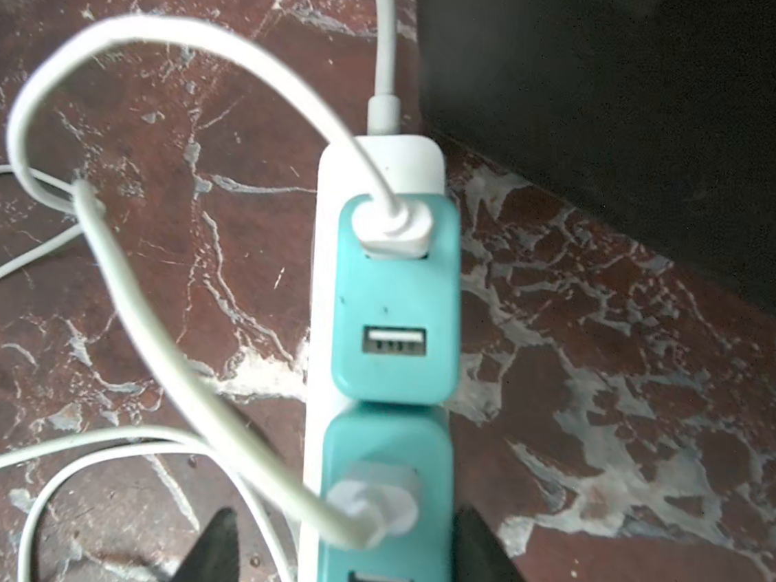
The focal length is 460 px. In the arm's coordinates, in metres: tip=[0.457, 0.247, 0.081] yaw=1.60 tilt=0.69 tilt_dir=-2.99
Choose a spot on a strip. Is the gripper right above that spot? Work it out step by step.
Strip: at (396, 160)
Going straight down, the gripper lands at: (343, 532)
Error right in the picture ≈ 0.013 m
Error up in the picture ≈ 0.091 m
Picture right, in the arm's axes = (cos(yaw), sin(yaw)) = (cos(1.60), sin(1.60)) = (-0.029, 1.000)
Picture up, in the arm's axes = (-sin(yaw), cos(yaw)) = (-1.000, -0.029)
Move = error right × picture right + error up × picture up = 0.013 × (-0.029, 1.000) + 0.091 × (-1.000, -0.029) = (-0.091, 0.010) m
Target = tip + move = (0.457, 0.247) + (-0.091, 0.010) = (0.366, 0.257) m
Distance to move = √((-0.091)² + 0.010²) = 0.092 m
Lined up (within 0.02 m)? 0.092 ≥ 0.02, so no
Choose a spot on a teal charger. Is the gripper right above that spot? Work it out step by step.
Teal charger: at (420, 547)
Going straight down, the gripper lands at: (343, 532)
Error right in the picture ≈ 0.015 m
Error up in the picture ≈ 0.001 m
Picture right, in the arm's axes = (cos(yaw), sin(yaw)) = (cos(1.60), sin(1.60)) = (-0.029, 1.000)
Picture up, in the arm's axes = (-sin(yaw), cos(yaw)) = (-1.000, -0.029)
Move = error right × picture right + error up × picture up = 0.015 × (-0.029, 1.000) + 0.001 × (-1.000, -0.029) = (-0.001, 0.015) m
Target = tip + move = (0.457, 0.247) + (-0.001, 0.015) = (0.456, 0.262) m
Distance to move = √((-0.001)² + 0.015²) = 0.015 m
Lined up (within 0.02 m)? 0.015 < 0.02, so yes
